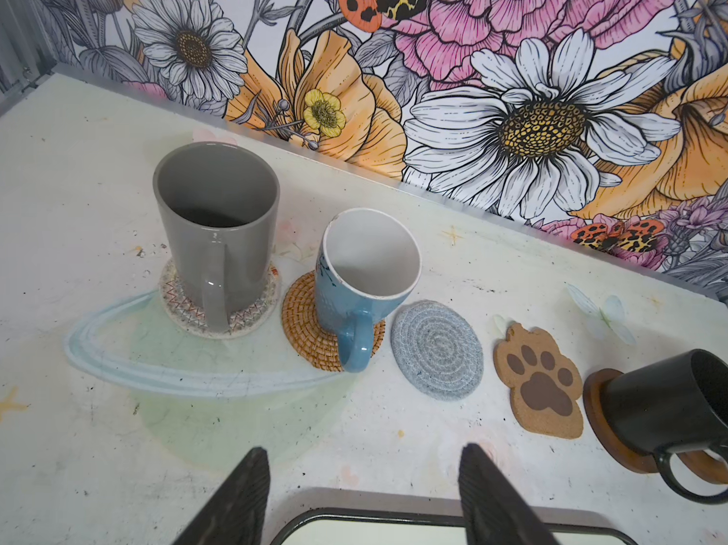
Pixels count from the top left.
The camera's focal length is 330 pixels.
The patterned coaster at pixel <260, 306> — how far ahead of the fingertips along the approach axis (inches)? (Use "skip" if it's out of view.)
8.2 inches
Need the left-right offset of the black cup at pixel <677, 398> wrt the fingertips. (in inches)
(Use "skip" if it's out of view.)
right 11.9 inches
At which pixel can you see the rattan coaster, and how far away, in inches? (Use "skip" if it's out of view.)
<306, 328>, 12.7 inches
